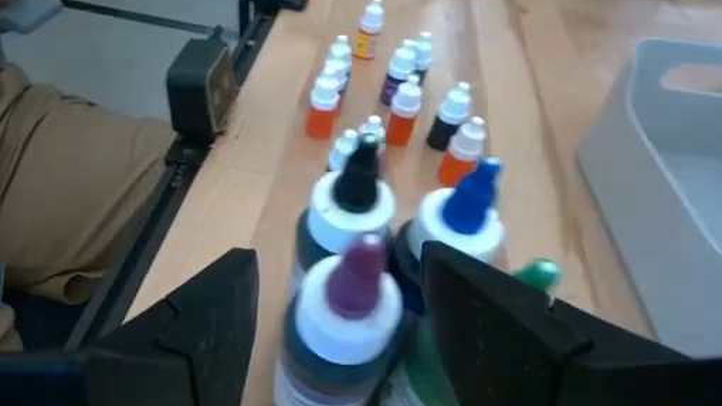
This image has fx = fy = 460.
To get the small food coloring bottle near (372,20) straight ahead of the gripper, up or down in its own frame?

Up.

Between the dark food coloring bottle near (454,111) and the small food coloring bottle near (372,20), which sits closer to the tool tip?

The dark food coloring bottle.

